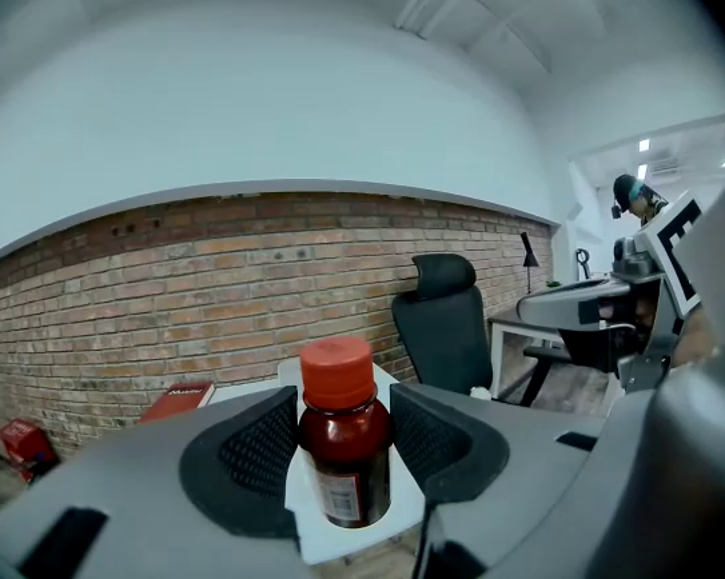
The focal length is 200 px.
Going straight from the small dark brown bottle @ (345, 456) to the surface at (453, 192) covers 1.00 m.
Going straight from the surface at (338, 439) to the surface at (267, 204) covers 0.75 m.
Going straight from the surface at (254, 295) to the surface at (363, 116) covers 0.77 m.
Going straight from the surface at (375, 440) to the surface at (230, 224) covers 0.74 m.
